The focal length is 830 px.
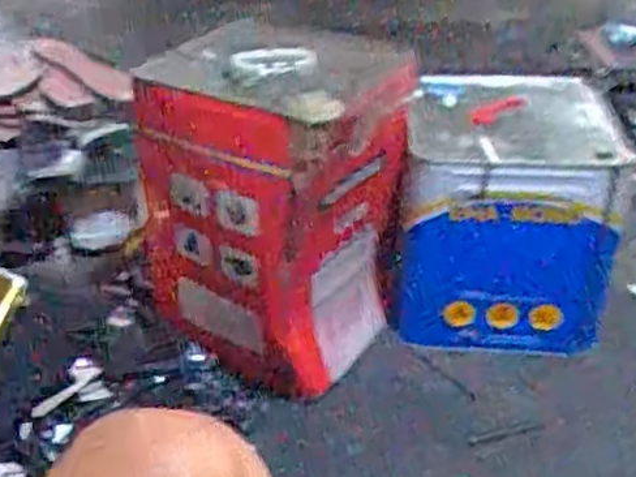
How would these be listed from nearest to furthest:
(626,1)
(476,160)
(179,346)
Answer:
(476,160) → (179,346) → (626,1)

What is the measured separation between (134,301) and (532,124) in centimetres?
51.3

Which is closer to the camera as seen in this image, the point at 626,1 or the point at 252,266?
the point at 252,266

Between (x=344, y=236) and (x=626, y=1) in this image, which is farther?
(x=626, y=1)

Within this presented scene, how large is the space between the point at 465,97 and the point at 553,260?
0.220 metres

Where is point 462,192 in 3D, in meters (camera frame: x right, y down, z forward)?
(0.153, -0.049, 0.891)

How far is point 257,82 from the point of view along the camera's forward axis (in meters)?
0.912

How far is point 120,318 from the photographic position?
1.019 m

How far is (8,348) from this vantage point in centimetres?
95.0

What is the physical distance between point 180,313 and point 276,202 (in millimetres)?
192

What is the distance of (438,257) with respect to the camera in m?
0.938

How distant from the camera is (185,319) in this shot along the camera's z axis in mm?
959

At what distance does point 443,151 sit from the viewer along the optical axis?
0.925 metres

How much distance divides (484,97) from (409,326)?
0.939 ft

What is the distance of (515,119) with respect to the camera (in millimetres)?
946

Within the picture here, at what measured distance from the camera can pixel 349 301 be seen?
978 millimetres

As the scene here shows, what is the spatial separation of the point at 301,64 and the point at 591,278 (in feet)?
1.323

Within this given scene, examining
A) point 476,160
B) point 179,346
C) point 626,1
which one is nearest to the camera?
point 476,160

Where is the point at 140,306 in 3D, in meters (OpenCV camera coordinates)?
(-0.217, 0.084, 1.011)

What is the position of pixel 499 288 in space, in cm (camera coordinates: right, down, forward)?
(20.8, 5.7, 95.9)

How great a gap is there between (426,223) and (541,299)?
169mm

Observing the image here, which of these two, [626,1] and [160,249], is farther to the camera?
[626,1]

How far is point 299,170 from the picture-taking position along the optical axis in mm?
873
